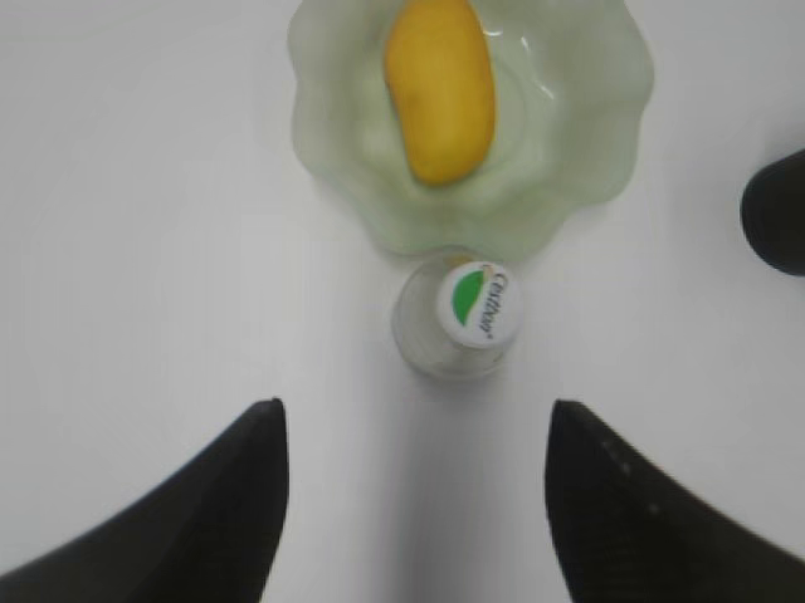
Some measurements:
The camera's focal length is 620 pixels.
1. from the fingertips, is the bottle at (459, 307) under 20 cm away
yes
